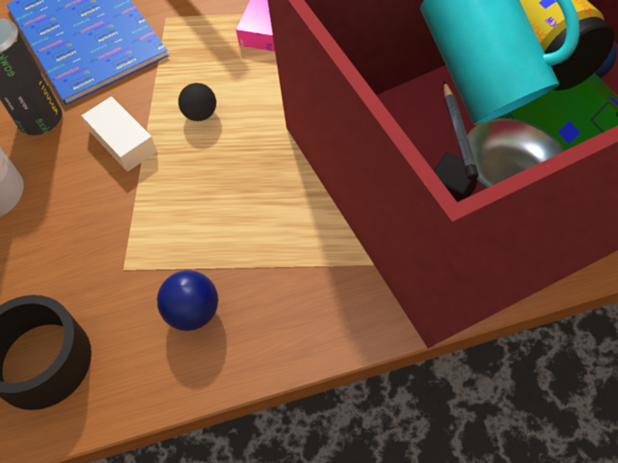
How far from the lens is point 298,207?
2.464 ft

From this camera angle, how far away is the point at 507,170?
68.3 cm

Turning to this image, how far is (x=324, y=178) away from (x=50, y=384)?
328mm

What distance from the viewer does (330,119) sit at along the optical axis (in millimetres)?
632

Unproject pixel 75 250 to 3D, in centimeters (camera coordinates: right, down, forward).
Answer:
(-24.1, 2.0, 74.3)

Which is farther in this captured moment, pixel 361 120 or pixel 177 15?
pixel 177 15

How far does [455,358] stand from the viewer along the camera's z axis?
4.271 feet

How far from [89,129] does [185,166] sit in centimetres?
12.5

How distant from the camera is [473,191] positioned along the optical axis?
74.3cm

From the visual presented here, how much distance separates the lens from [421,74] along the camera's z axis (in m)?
0.829

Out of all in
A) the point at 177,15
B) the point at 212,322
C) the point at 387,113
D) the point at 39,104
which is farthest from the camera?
the point at 177,15

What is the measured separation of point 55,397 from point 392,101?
0.468 meters

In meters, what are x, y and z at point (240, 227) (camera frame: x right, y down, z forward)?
(-0.071, -0.004, 0.743)

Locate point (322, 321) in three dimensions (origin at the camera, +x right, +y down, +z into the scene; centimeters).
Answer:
(1.3, 8.5, 68.3)

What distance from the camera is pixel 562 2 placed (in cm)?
57.8

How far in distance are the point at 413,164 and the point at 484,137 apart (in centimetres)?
22.3

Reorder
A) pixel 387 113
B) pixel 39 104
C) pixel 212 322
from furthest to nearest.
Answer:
pixel 39 104 > pixel 212 322 > pixel 387 113

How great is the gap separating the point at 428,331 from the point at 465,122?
0.268m

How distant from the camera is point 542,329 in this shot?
131.9cm

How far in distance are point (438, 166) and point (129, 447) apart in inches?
15.62

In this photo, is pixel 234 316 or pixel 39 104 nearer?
pixel 234 316

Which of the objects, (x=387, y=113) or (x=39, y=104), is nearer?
(x=387, y=113)

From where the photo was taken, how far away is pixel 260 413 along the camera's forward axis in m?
1.274
